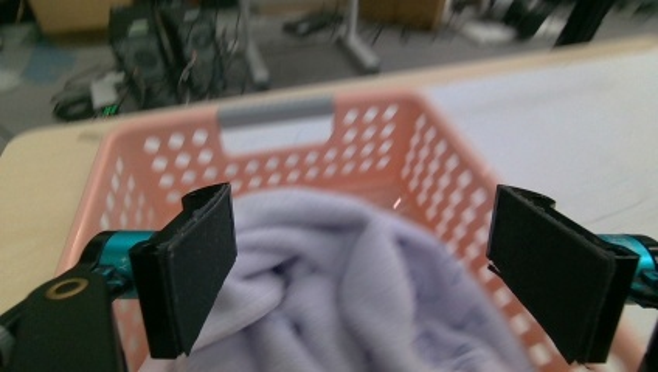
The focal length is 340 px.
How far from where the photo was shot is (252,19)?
2.27m

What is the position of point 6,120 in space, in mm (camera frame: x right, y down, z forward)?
(-1324, -271, 1376)

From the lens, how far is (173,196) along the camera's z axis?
247 mm

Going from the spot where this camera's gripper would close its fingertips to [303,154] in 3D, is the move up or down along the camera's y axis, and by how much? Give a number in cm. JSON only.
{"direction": "up", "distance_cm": 3.2}

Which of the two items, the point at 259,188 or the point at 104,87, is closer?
the point at 259,188

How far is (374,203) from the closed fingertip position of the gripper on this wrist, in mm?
169

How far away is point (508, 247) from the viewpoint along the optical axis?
89 millimetres

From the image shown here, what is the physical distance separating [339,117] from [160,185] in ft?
0.45

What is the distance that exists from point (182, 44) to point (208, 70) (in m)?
0.16

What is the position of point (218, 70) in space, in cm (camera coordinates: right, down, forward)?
(-50.5, -52.5, 152.3)

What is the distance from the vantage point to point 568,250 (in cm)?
6.9

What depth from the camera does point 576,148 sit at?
13.38 inches

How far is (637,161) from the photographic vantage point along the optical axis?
32.6 cm

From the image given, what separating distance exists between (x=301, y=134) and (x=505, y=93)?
0.26 meters

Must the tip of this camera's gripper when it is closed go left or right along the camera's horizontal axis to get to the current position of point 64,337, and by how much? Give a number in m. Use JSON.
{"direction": "left", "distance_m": 0.048}

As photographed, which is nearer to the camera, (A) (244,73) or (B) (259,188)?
(B) (259,188)

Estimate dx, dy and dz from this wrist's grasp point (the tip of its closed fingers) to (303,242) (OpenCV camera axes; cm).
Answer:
(-2.7, 3.1, 11.5)

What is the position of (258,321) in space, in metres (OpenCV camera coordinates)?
(-0.043, 0.082, 0.203)

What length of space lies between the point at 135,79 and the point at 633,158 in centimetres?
147.9

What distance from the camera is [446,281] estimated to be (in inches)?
8.43

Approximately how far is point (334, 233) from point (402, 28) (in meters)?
2.32

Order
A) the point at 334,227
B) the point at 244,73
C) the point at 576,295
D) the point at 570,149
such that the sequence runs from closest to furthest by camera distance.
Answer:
the point at 576,295 < the point at 334,227 < the point at 570,149 < the point at 244,73

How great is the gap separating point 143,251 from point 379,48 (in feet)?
6.96

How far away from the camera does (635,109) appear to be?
15.53 inches

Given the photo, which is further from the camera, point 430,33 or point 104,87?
point 430,33

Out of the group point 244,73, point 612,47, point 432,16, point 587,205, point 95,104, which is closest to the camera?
point 587,205

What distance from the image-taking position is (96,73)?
5.422ft
